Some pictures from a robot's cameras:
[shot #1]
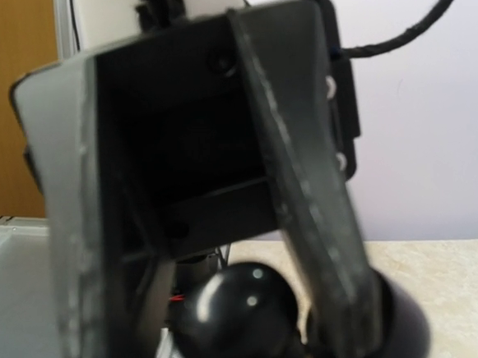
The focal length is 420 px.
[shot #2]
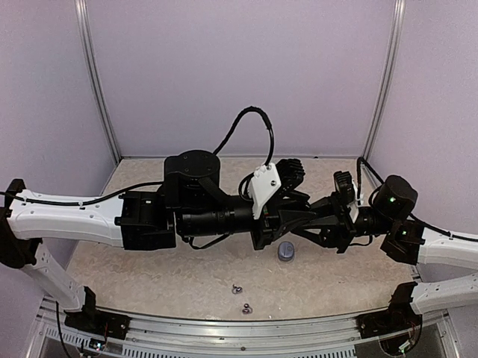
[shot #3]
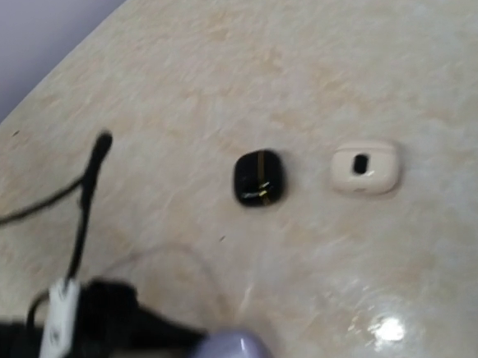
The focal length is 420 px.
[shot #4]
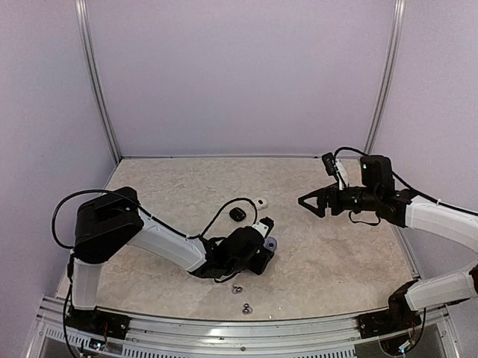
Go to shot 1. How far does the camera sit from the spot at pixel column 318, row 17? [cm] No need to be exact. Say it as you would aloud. Nine centimetres
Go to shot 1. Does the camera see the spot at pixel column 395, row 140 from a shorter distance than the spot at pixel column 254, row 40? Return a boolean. False
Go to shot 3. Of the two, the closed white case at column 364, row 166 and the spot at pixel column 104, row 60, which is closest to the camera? The closed white case at column 364, row 166
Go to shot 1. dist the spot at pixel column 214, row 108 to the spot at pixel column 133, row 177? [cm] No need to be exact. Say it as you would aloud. Three centimetres
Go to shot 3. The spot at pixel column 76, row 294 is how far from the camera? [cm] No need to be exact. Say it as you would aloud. Twenty centimetres
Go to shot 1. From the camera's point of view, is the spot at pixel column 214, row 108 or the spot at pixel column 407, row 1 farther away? The spot at pixel column 407, row 1
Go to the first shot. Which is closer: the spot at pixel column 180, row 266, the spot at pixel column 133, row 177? The spot at pixel column 133, row 177
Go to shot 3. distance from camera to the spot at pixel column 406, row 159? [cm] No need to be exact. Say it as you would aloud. Thirty-two centimetres
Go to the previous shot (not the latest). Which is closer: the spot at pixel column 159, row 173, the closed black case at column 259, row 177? The closed black case at column 259, row 177
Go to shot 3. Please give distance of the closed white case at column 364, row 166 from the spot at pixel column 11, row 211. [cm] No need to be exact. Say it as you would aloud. Forty-six centimetres
